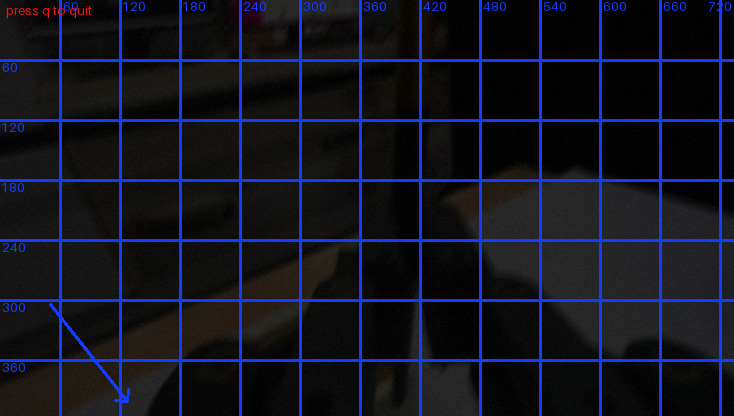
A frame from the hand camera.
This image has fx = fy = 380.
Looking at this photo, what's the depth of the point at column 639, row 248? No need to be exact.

Around 0.4 metres

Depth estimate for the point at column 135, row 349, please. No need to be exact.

Around 0.4 metres

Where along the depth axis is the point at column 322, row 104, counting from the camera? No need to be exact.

Around 1.5 metres

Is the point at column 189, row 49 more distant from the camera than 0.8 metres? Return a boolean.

True

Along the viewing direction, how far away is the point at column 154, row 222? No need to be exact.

Around 1.8 metres

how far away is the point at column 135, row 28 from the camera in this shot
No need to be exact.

Around 1.4 metres

